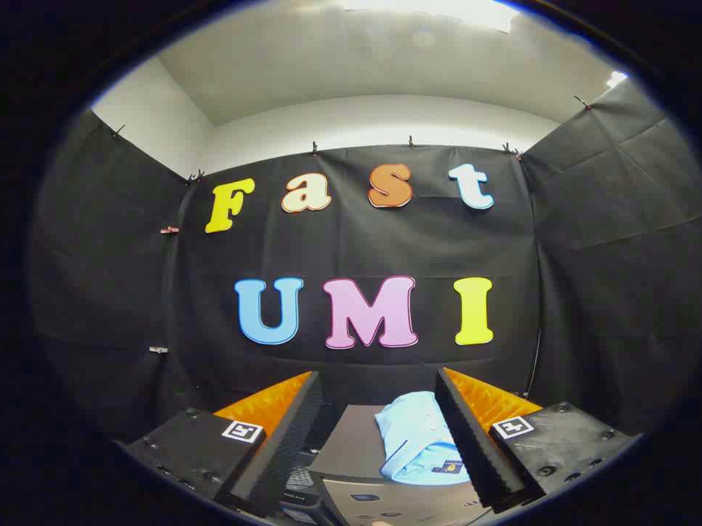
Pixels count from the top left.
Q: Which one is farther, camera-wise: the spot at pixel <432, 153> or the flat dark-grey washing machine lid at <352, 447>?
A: the spot at pixel <432, 153>
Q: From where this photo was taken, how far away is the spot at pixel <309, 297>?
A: approx. 0.931 meters
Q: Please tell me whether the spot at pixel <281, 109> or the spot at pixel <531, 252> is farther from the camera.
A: the spot at pixel <281, 109>
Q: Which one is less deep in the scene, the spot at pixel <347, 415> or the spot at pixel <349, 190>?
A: the spot at pixel <347, 415>
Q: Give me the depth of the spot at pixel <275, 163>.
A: approx. 1.162 meters
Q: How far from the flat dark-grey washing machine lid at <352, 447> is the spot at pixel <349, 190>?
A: approx. 1.043 meters
